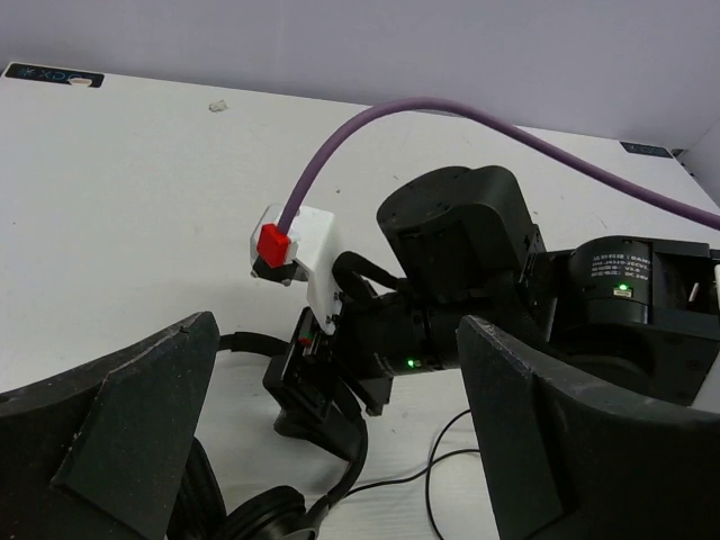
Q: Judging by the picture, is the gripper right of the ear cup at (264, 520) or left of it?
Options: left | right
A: right
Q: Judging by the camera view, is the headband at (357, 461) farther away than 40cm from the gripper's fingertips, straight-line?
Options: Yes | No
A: No
